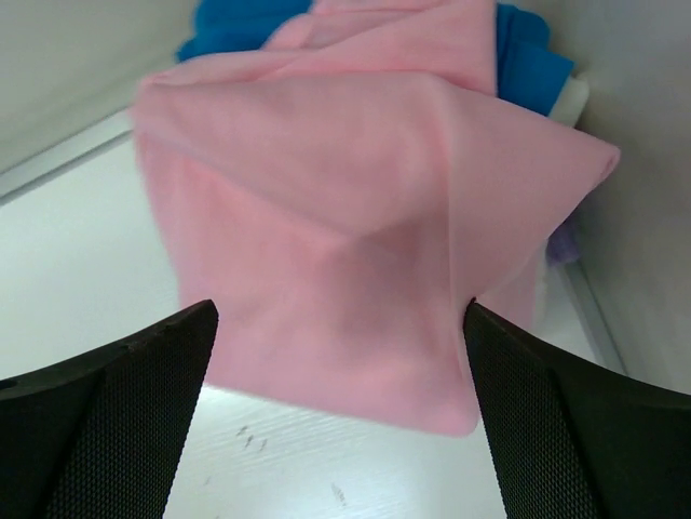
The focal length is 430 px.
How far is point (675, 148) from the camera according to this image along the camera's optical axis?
6.95 inches

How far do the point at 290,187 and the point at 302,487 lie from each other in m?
0.29

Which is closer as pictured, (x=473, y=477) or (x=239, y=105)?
(x=239, y=105)

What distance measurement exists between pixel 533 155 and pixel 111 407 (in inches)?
6.13

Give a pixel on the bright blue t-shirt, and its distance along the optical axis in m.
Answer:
(531, 56), 0.201 m

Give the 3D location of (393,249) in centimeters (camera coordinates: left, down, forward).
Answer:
(-1.8, -0.3, 19.5)

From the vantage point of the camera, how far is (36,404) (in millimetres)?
67

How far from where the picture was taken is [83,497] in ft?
0.26

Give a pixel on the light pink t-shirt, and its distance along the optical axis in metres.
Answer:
(356, 216), 0.190 metres

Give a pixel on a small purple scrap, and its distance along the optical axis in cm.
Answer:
[561,243], 30.0 cm

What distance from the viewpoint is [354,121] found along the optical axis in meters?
0.18

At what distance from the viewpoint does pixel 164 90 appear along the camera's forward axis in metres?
0.19

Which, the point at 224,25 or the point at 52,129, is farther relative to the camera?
the point at 52,129

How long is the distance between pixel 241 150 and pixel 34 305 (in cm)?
36.2

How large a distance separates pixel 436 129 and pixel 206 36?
0.464 feet

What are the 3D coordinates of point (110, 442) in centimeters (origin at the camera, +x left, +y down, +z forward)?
(5.1, 3.9, 8.7)

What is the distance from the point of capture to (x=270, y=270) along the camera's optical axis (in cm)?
22.2

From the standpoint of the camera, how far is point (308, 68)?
0.19 meters

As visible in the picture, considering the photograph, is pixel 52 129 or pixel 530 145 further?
pixel 52 129

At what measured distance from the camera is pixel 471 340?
14.2 centimetres
